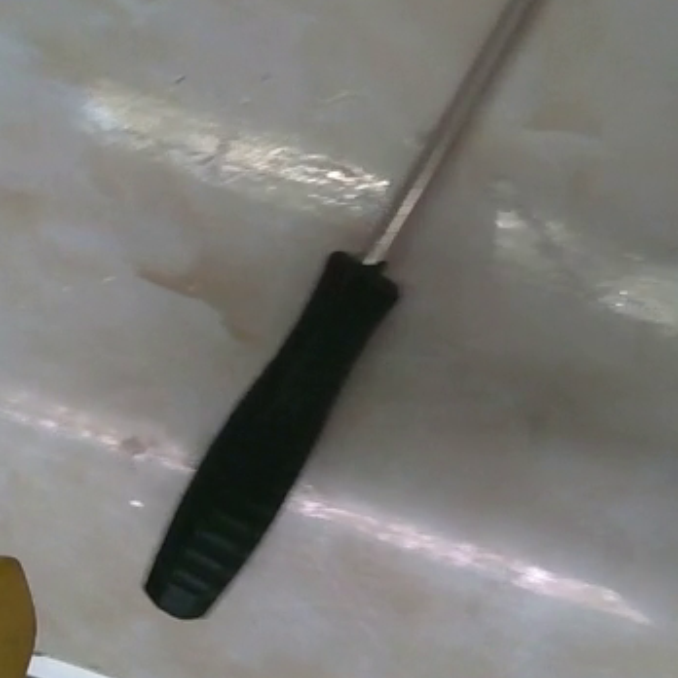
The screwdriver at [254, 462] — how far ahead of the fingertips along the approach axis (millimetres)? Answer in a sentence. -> Moving straight along its axis, the tool tip reaches the level of the screwdriver after 52 mm.
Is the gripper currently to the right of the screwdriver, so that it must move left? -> yep
